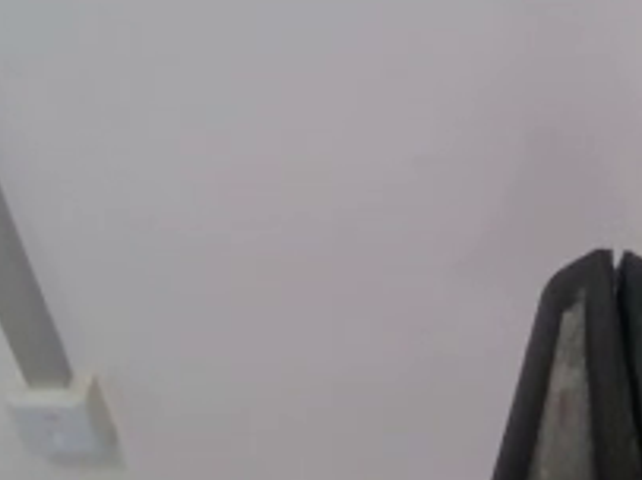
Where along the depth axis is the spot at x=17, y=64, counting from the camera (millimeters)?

About 723 millimeters

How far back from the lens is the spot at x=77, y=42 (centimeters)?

About 70.8 centimeters

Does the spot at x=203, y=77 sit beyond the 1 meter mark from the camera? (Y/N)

N

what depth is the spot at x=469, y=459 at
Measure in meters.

About 0.902 meters

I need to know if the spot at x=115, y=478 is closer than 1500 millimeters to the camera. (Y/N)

Y

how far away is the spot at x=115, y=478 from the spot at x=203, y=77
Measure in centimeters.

About 41.7 centimeters

